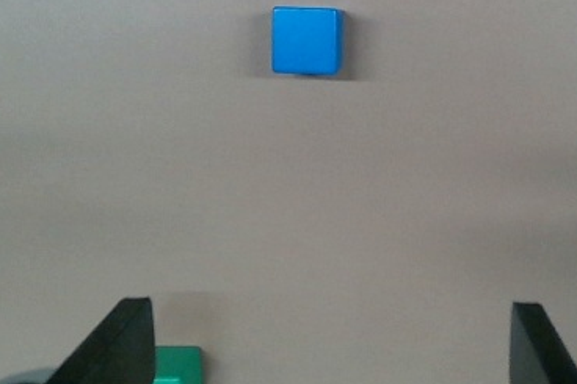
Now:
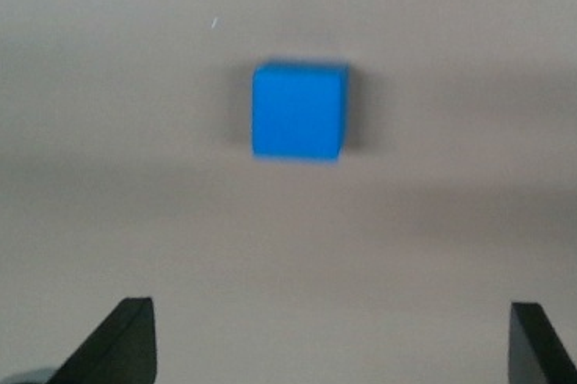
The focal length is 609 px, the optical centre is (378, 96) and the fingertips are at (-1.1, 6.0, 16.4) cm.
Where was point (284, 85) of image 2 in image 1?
[298, 14]
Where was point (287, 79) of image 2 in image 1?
[300, 10]
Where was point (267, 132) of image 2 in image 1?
[285, 50]
